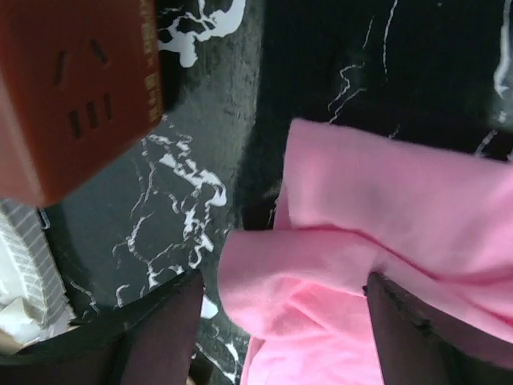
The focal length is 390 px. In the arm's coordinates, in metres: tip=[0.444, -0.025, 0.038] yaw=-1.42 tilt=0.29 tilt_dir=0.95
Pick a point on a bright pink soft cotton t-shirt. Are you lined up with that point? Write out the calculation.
Bright pink soft cotton t-shirt: at (499, 243)
Going straight down, the gripper lands at: (285, 278)
Error right in the image: about 0.069 m
Error up in the image: about 0.028 m
Image right, in the arm's axes = (cos(yaw), sin(yaw)) = (cos(-1.42), sin(-1.42)) = (0.150, -0.989)
Image up, in the arm's axes = (-sin(yaw), cos(yaw)) = (0.989, 0.150)
Move = error right * image right + error up * image up = 0.069 * (0.150, -0.989) + 0.028 * (0.989, 0.150) = (0.038, -0.064) m
New position = tip + move = (0.444, -0.025) + (0.038, -0.064) = (0.482, -0.089) m
Length of the move = sqrt(0.038^2 + (-0.064)^2) = 0.074 m
Lined up (within 0.02 m)? 0.074 >= 0.02, so no
